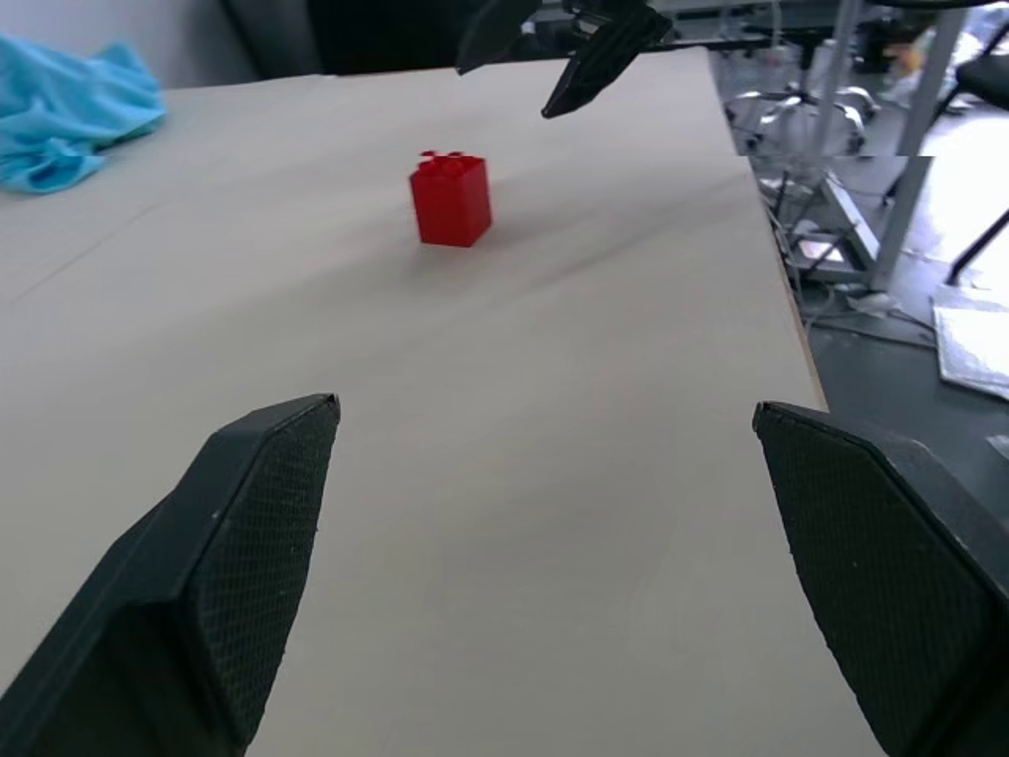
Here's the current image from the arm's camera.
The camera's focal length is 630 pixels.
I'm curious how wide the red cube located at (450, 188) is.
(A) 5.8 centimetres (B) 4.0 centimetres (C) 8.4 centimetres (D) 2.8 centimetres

(B)

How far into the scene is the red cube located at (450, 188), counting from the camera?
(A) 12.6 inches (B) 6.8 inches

(A)

